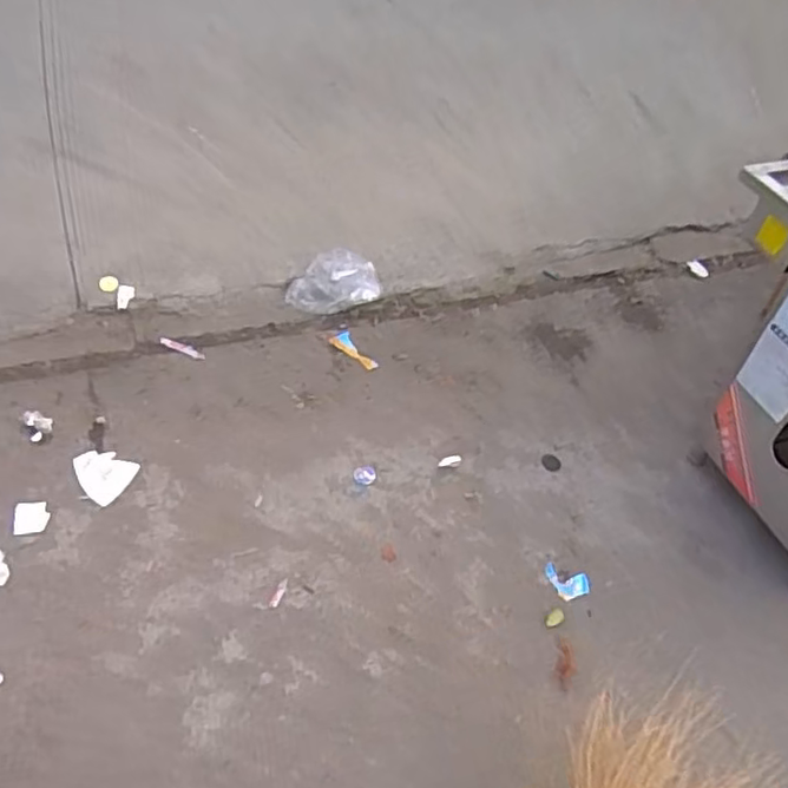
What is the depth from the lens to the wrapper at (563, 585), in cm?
144.2
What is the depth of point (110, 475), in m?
1.551
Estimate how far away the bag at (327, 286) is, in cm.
196.5
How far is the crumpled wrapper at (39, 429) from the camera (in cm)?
163.4
